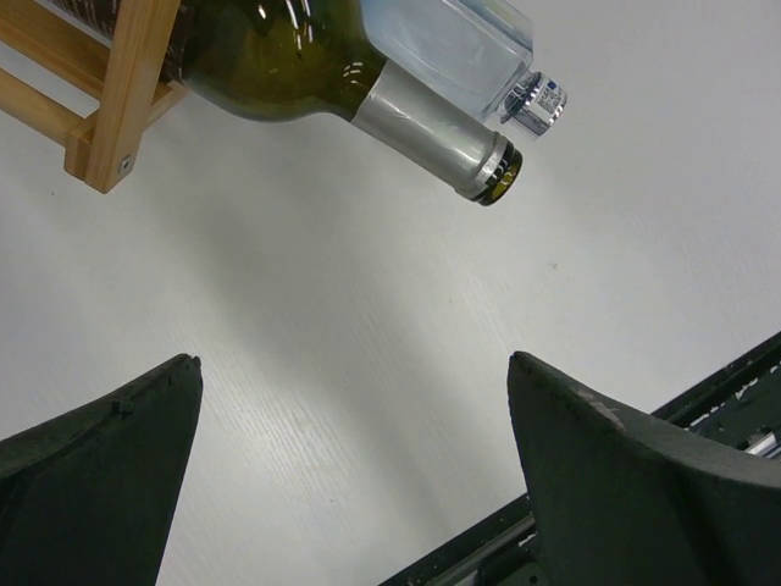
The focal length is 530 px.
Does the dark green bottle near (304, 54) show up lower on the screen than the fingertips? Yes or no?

No.

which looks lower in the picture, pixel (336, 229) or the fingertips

In the picture, the fingertips appear lower than pixel (336, 229).

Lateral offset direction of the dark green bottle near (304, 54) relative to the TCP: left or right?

Hmm, left.

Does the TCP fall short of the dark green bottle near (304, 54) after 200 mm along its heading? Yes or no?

no

